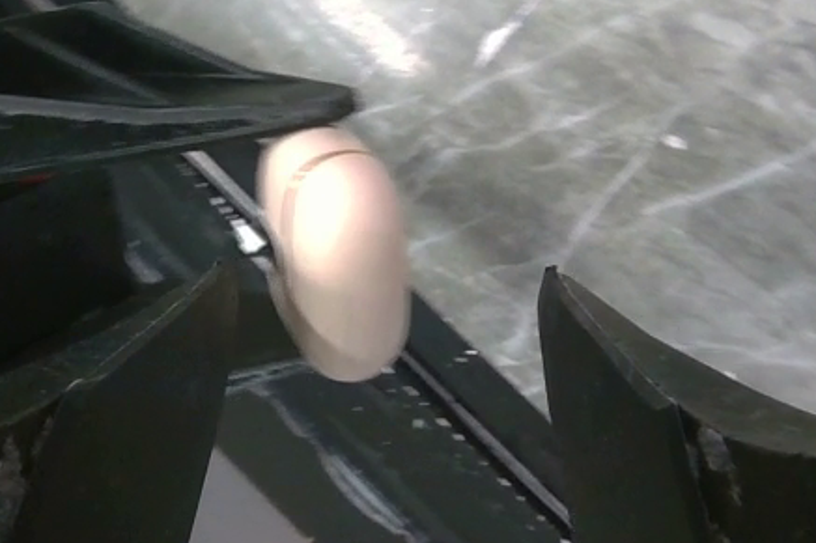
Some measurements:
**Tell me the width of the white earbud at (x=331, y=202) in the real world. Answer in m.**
0.026 m

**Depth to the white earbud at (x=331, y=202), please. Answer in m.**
0.137 m

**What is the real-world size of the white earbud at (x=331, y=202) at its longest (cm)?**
5.2 cm

